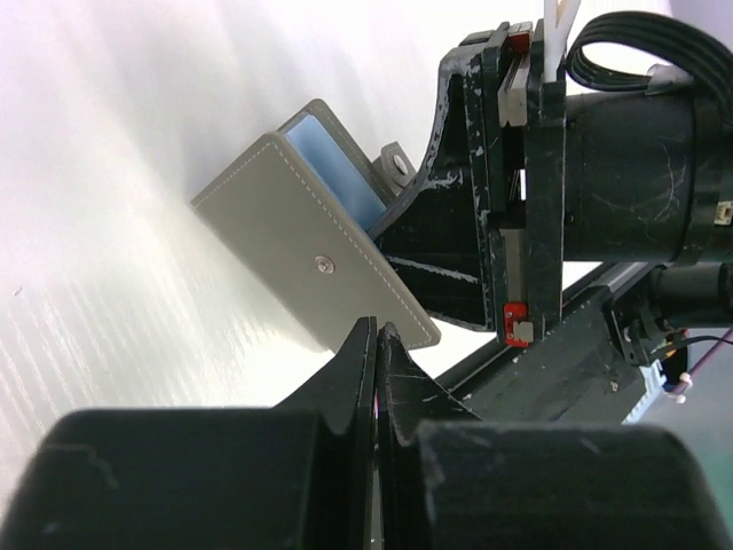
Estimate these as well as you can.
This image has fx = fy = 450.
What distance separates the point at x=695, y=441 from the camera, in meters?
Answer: ~0.483 meters
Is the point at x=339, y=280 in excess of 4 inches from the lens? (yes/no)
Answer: yes
